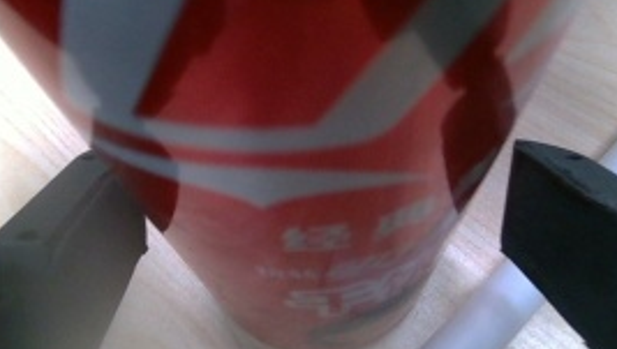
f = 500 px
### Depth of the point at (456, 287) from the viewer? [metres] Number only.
0.131

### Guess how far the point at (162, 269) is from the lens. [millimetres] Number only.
136

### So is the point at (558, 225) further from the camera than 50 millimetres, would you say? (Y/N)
Y

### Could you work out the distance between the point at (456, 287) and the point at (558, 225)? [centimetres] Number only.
5.2

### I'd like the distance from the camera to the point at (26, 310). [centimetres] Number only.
6.2

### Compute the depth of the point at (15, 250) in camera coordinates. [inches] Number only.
2.4

